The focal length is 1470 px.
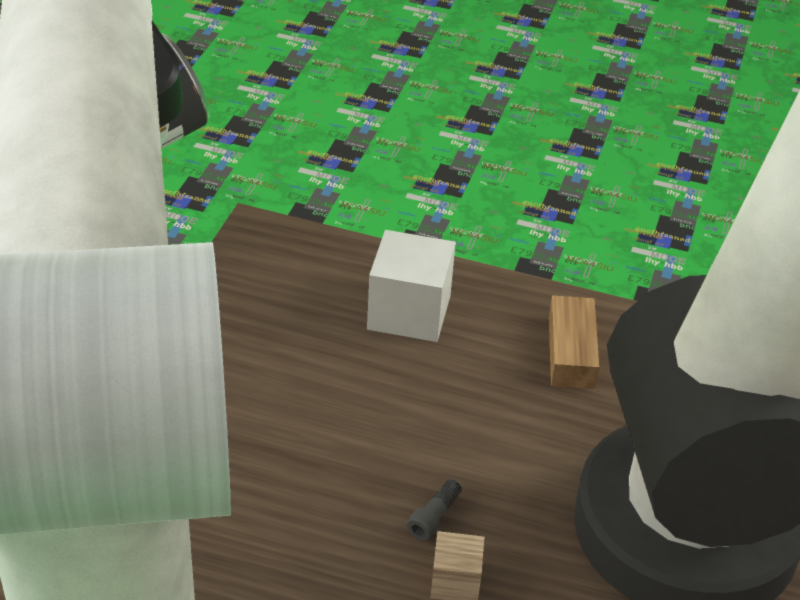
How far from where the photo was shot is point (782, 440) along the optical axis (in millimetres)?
792

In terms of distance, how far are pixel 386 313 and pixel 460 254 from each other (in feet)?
4.778

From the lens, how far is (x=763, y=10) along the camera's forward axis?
3.150 meters

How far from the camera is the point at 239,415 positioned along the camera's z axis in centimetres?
98.9

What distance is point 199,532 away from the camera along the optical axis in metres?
0.913

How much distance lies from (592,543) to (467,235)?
1.658 meters

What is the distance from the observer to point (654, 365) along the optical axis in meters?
0.837

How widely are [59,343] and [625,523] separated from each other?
519mm

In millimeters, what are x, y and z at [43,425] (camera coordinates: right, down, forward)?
(-108, 38, 443)

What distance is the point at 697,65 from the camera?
297.4 cm

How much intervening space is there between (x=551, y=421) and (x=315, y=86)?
1.937m

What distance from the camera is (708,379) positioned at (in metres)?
0.803

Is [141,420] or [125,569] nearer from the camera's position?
[141,420]

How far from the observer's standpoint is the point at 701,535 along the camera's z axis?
841 millimetres

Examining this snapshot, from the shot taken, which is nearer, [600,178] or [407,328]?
[407,328]

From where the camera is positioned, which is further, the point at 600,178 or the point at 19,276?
the point at 600,178

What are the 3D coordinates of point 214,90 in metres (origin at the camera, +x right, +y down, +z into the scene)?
(-0.357, -0.404, 2.824)

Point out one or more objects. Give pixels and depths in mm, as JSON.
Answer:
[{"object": "cube", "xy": [410, 285], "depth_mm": 1022}]
